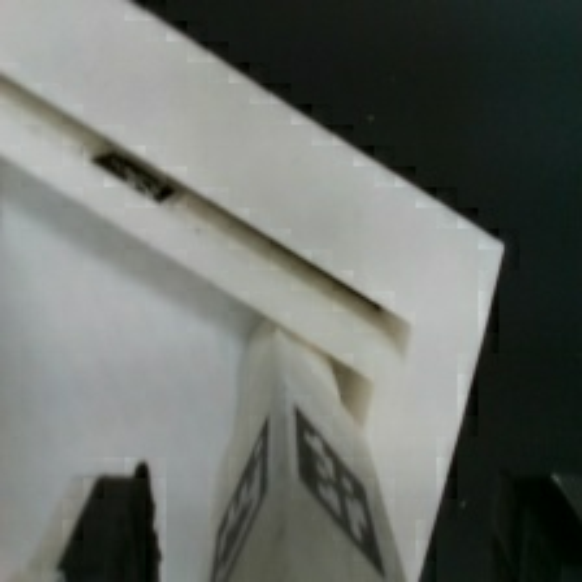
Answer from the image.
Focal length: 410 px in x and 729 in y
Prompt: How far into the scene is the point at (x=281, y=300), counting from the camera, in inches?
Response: 4.4 inches

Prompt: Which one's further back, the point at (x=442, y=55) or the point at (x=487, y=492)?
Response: the point at (x=487, y=492)

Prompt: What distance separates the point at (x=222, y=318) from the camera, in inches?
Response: 5.5 inches

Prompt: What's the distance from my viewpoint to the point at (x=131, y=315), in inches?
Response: 5.4 inches

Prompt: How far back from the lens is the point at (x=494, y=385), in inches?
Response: 5.8 inches

